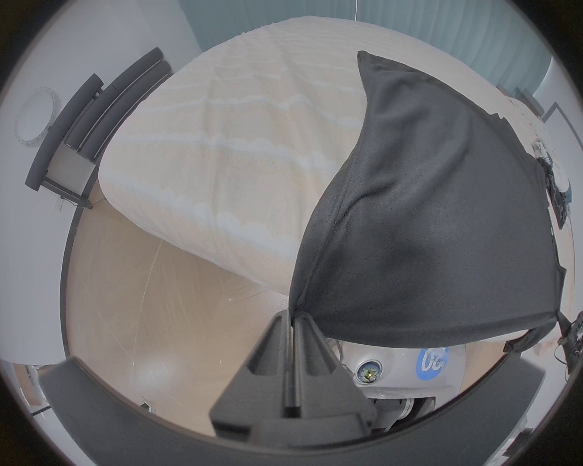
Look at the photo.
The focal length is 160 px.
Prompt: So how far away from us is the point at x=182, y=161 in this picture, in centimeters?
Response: 14.6 centimetres

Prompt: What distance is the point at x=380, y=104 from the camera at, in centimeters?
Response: 13.5 centimetres

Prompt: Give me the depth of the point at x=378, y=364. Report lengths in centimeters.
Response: 20.3 centimetres

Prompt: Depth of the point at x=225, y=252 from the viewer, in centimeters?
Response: 13.9 centimetres

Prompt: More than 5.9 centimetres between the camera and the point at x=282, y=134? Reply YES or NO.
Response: YES

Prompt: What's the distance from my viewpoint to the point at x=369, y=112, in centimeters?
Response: 13.4 centimetres

